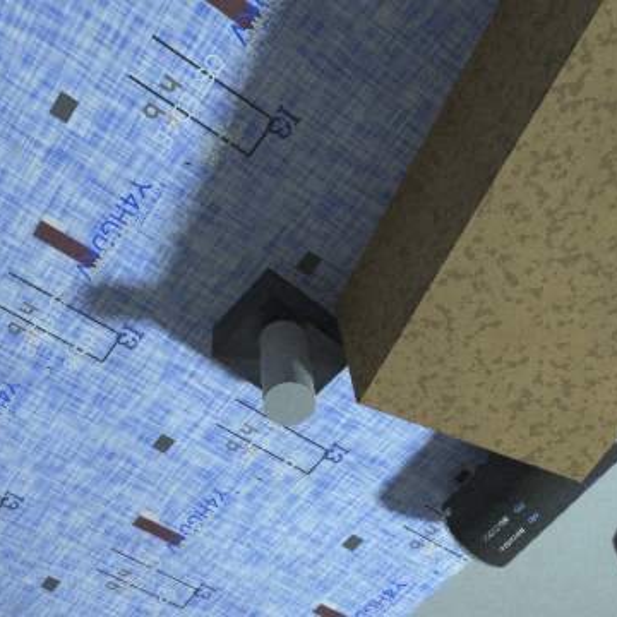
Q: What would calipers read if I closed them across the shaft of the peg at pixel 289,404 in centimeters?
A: 2.5
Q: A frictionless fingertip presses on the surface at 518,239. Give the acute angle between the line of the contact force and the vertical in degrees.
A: 0
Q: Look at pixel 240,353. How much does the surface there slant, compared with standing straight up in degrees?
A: 90
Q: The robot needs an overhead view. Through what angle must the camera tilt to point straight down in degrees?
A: 29
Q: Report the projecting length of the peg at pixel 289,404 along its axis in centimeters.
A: 5.9
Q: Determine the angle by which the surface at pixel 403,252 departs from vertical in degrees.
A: 0
